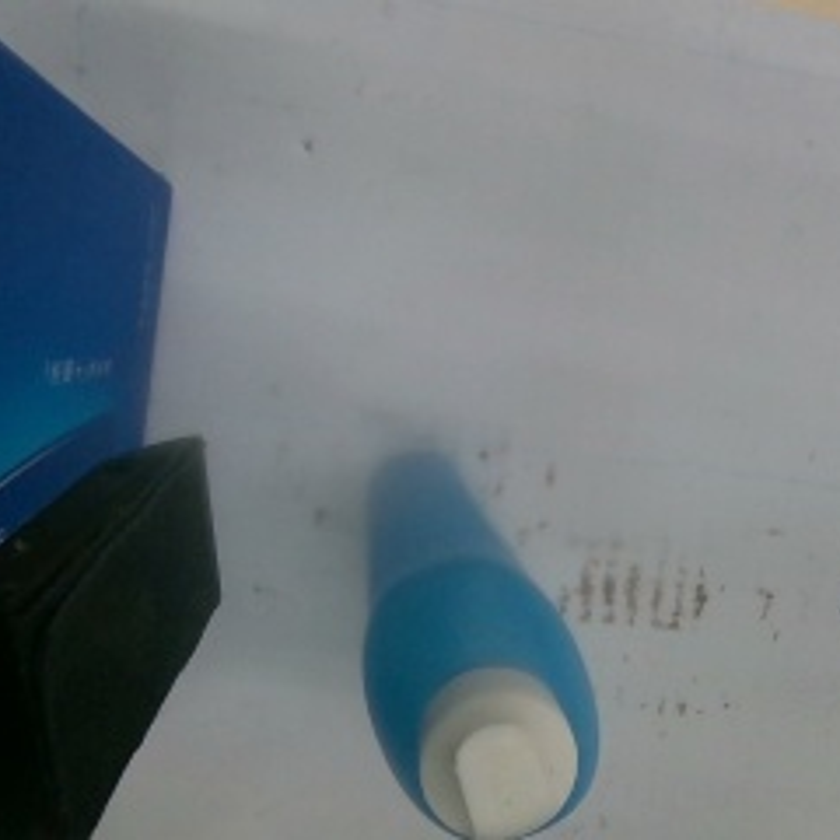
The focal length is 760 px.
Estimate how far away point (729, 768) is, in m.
0.370
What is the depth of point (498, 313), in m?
0.331
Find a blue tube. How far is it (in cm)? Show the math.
Position in the image: (467, 621)
Endpoints: (365, 638), (572, 638)
Span in pixels = 572 − 365 = 207 px
Actual span ≈ 5.0 cm
Distance = focal length × actual span / span in pixels = 760 × 5.0 / 207 = 18.4 cm
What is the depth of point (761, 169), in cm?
33.6
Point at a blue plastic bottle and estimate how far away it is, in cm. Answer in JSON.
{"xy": [477, 673], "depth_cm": 15.9}
